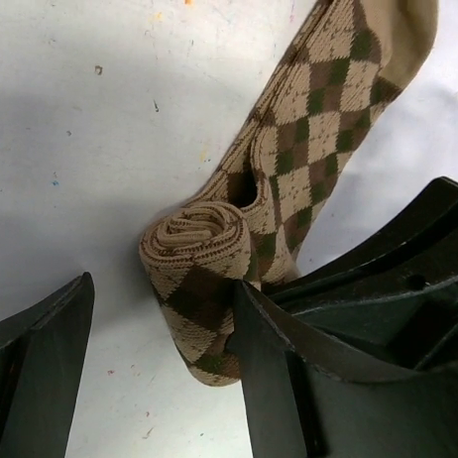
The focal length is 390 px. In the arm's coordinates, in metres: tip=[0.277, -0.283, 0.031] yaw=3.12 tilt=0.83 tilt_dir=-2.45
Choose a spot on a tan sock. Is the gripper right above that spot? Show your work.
Tan sock: pixel (356, 52)
Going straight down, the gripper lands at: (162, 286)
Gap right in the picture ≈ 0.116 m
Gap up in the picture ≈ 0.089 m
Picture right, in the arm's axes = (cos(yaw), sin(yaw)) = (cos(3.12), sin(3.12)) = (-1.000, 0.022)
Picture up, in the arm's axes = (-sin(yaw), cos(yaw)) = (-0.022, -1.000)
Move = gap right × picture right + gap up × picture up = 0.116 × (-1.000, 0.022) + 0.089 × (-0.022, -1.000) = (-0.118, -0.086) m
Goal = tip + move = (0.277, -0.283) + (-0.118, -0.086) = (0.159, -0.369) m
Length of the move = √((-0.118)² + (-0.086)²) = 0.146 m
Lined up (within 0.02 m)? 0.146 ≥ 0.02, so no
